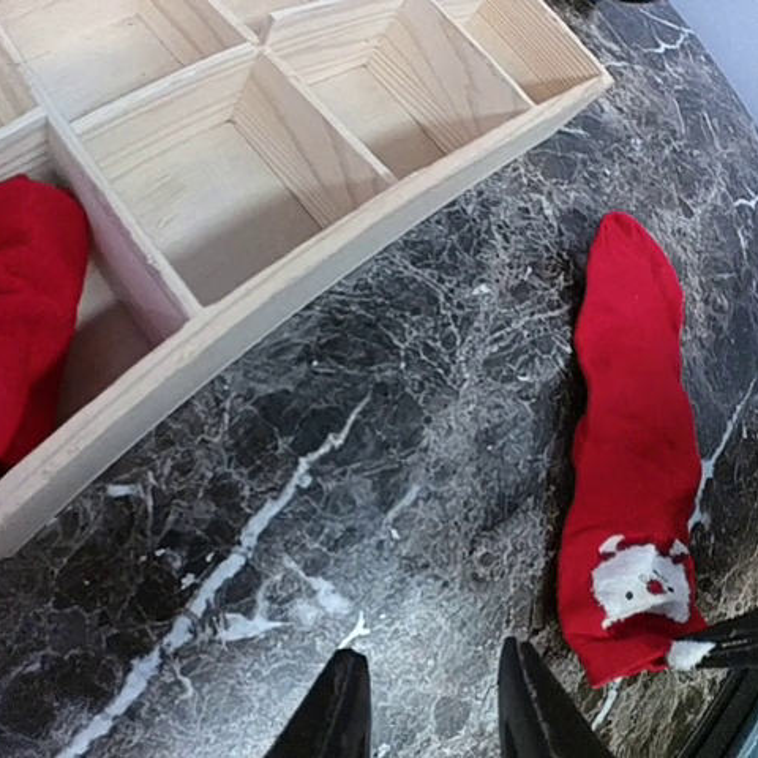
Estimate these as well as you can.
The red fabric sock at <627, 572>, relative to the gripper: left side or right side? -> Right
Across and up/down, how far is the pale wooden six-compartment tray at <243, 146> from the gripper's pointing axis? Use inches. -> Left by 2.7 in; up by 3.6 in
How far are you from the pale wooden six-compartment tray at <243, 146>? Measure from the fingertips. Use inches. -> Roughly 7.2 in
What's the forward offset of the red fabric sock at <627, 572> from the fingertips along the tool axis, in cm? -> Roughly 9.1 cm
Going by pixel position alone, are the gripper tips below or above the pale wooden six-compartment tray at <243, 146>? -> Below
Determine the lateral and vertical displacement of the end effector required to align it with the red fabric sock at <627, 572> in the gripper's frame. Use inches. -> Right by 3.2 in; down by 2.7 in
